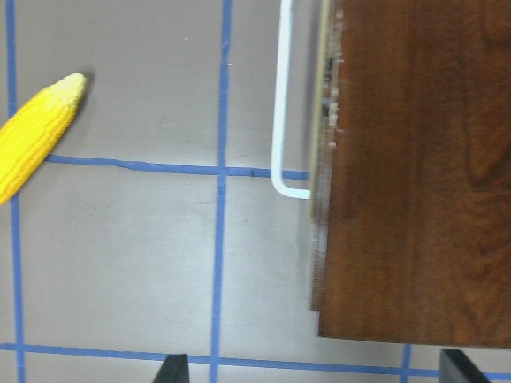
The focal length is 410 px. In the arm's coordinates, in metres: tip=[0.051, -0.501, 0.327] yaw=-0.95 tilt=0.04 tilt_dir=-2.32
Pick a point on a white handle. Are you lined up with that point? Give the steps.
White handle: at (286, 21)
Going straight down, the gripper lands at: (287, 221)
Offset right in the image: about -0.001 m
Offset up in the image: about 0.226 m
Image right, in the arm's axes = (cos(yaw), sin(yaw)) = (cos(-0.95), sin(-0.95)) = (0.582, -0.813)
Image up, in the arm's axes = (-sin(yaw), cos(yaw)) = (0.813, 0.582)
Move = offset right * image right + offset up * image up = -0.001 * (0.582, -0.813) + 0.226 * (0.813, 0.582) = (0.183, 0.132) m
New position = tip + move = (0.051, -0.501) + (0.183, 0.132) = (0.234, -0.369) m
Distance to move = sqrt(0.183^2 + 0.132^2) = 0.226 m
Lined up (within 0.02 m)? 0.226 >= 0.02, so no
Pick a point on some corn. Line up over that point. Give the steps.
Corn: at (26, 139)
Going straight down, the gripper lands at: (287, 221)
Offset right in the image: about -0.275 m
Offset up in the image: about 0.097 m
Image right, in the arm's axes = (cos(yaw), sin(yaw)) = (cos(-0.95), sin(-0.95)) = (0.582, -0.813)
Image up, in the arm's axes = (-sin(yaw), cos(yaw)) = (0.813, 0.582)
Move = offset right * image right + offset up * image up = -0.275 * (0.582, -0.813) + 0.097 * (0.813, 0.582) = (-0.081, 0.280) m
New position = tip + move = (0.051, -0.501) + (-0.081, 0.280) = (-0.030, -0.221) m
Distance to move = sqrt((-0.081)^2 + 0.280^2) = 0.291 m
Lined up before the move (within 0.02 m)? 0.291 >= 0.02, so no
